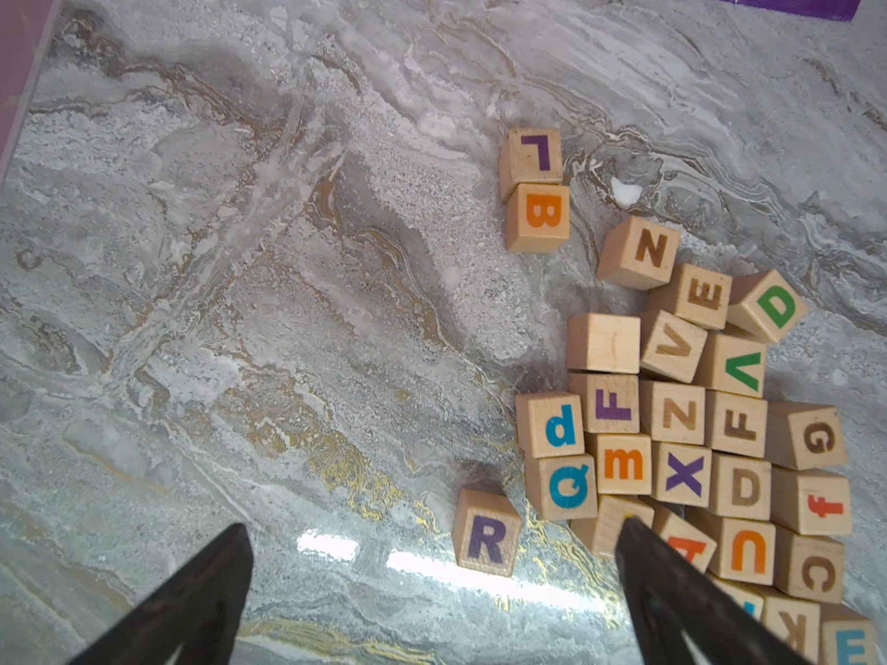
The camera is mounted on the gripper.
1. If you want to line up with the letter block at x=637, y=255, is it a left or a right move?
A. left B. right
B
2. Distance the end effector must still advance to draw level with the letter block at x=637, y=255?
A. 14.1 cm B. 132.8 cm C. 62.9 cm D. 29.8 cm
A
